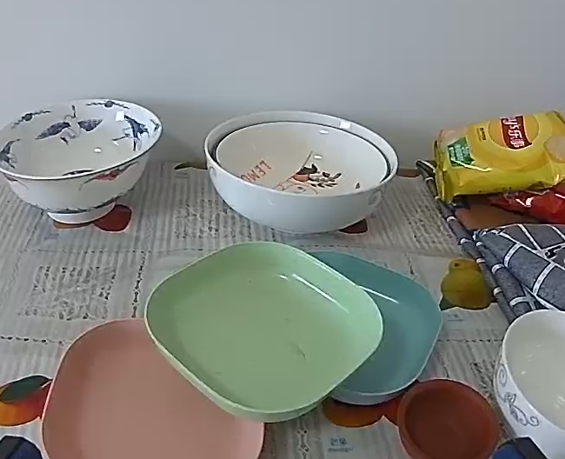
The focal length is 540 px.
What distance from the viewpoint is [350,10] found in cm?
58.6

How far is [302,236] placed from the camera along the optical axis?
0.53m

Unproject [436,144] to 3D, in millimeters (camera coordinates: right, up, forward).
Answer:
(187, 106, 630)

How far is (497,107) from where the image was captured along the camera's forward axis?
0.68 m

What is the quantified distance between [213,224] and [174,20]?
240 mm

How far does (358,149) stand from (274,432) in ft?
1.15

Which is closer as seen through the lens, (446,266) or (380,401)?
(380,401)

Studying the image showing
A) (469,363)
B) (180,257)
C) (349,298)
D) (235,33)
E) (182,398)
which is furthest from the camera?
(235,33)

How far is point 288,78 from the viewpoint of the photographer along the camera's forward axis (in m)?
0.62

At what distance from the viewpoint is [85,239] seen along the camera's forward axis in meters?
0.50

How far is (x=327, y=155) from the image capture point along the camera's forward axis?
61.0 cm

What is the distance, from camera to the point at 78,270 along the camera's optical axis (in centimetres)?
45.9

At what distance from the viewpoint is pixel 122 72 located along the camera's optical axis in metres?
0.58

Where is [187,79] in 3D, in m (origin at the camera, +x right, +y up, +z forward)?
(-0.109, 0.177, 0.603)

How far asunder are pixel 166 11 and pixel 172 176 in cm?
19.2

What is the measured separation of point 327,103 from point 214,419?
0.43m

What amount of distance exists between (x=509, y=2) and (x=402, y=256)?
373mm

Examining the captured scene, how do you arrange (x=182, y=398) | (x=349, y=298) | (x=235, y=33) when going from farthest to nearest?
(x=235, y=33) → (x=349, y=298) → (x=182, y=398)

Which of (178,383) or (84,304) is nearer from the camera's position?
(178,383)

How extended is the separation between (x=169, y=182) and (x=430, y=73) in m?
0.35

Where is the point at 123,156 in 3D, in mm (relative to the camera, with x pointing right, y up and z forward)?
(-173, 83, 569)

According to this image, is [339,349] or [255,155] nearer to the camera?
[339,349]

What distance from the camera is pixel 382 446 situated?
339mm
